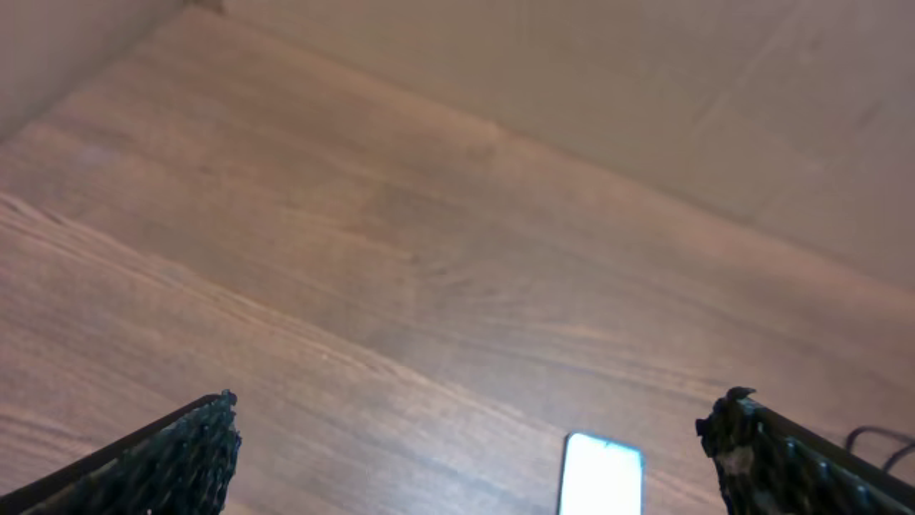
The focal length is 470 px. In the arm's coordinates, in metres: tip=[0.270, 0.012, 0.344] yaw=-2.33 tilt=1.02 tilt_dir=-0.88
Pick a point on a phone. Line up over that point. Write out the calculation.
Phone: pixel (602, 464)
Spot straight below the gripper: (374, 511)
Error right in the picture ≈ 0.213 m
Error up in the picture ≈ 0.043 m
Picture right, in the arm's axes = (cos(yaw), sin(yaw)) = (cos(-2.33), sin(-2.33)) = (-0.688, -0.725)
Picture up, in the arm's axes = (-sin(yaw), cos(yaw)) = (0.725, -0.688)
Move = error right × picture right + error up × picture up = 0.213 × (-0.688, -0.725) + 0.043 × (0.725, -0.688) = (-0.115, -0.184) m
New position = tip + move = (0.270, 0.012) + (-0.115, -0.184) = (0.155, -0.172) m
Length of the move = √((-0.115)² + (-0.184)²) = 0.217 m
Lined up already (within 0.02 m)? 0.217 ≥ 0.02, so no
